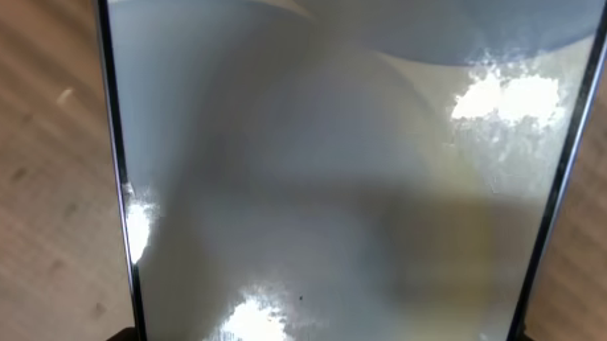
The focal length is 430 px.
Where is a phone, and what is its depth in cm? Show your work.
Location: (348, 99)
Opposite edges: (121, 200), (558, 200)
Apparent size = 558 − 121 = 437 px
Real size ≈ 7.9 cm
Distance from the camera = focal length × real size ÷ apparent size = 430 × 7.9 ÷ 437 = 7.8 cm
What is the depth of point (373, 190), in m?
0.08
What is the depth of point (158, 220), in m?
0.08
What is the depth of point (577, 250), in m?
0.09
